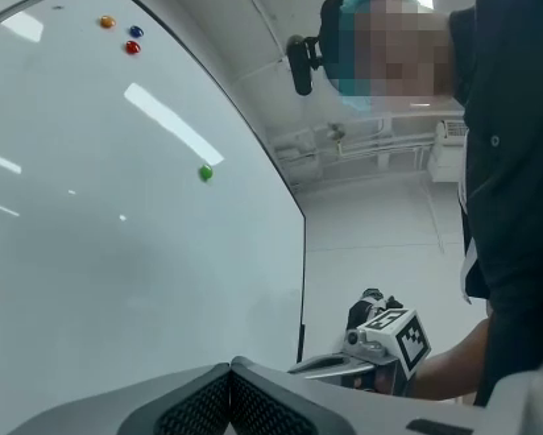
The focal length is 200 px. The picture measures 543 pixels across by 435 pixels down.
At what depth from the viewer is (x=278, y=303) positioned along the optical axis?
0.64 meters

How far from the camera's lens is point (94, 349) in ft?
0.43

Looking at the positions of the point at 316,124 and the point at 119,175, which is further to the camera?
the point at 316,124

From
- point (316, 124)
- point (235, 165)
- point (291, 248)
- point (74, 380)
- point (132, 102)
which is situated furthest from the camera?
point (316, 124)

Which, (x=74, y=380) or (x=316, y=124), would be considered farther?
(x=316, y=124)

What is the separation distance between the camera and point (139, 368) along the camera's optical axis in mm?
173

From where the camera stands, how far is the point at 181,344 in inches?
9.80

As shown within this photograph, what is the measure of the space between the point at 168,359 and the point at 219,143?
18.19 inches

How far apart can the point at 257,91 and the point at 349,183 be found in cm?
172.6

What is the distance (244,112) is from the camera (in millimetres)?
1710

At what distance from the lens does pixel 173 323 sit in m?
0.25

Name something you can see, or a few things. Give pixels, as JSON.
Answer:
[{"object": "blue magnet", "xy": [135, 32]}, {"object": "orange magnet", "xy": [107, 20]}]

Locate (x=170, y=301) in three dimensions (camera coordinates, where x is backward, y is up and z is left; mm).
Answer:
(-254, -124, 151)

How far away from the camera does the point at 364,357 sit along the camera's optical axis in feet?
0.71

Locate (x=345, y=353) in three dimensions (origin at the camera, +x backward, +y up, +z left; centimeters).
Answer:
(-25.0, -19.3, -12.1)

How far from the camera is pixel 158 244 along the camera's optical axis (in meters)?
0.26

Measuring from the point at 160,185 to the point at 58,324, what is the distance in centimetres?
23.9

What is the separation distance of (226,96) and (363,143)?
214.0 centimetres
